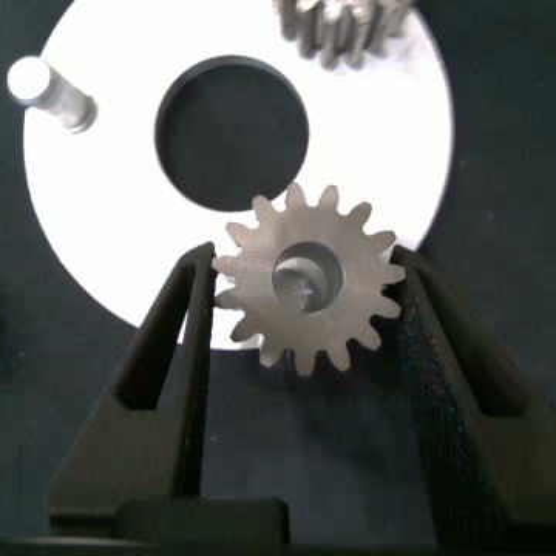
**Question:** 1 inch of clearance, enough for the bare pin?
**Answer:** Yep.

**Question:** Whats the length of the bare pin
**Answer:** 1.1 inches.

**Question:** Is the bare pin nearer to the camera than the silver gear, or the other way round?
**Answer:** The silver gear.

